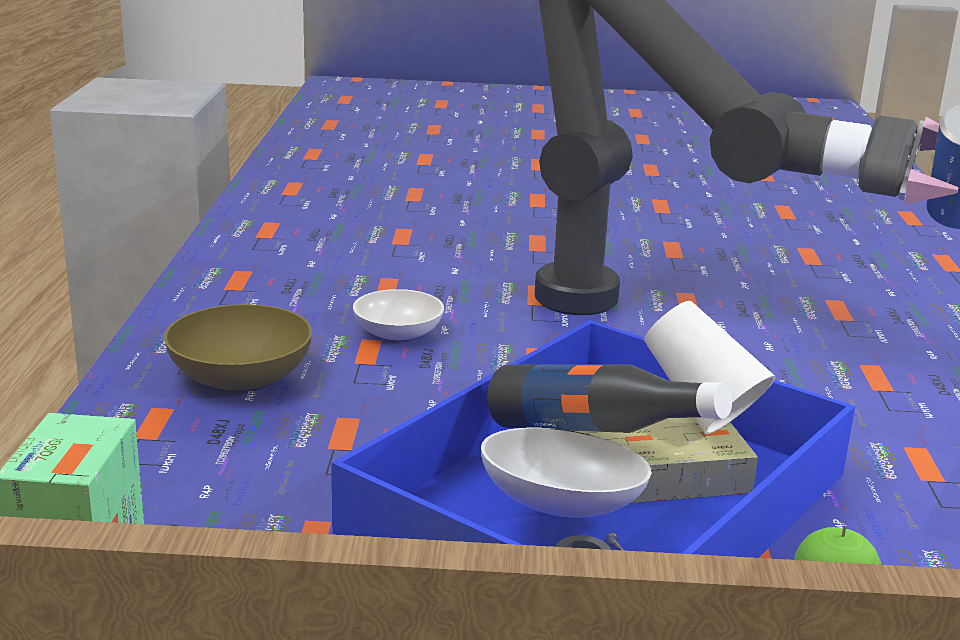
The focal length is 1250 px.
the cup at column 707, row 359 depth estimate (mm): 1151
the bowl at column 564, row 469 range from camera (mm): 1121
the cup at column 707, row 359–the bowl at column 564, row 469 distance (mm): 168
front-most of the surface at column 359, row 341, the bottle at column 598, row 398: bottle at column 598, row 398
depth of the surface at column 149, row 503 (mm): 1127
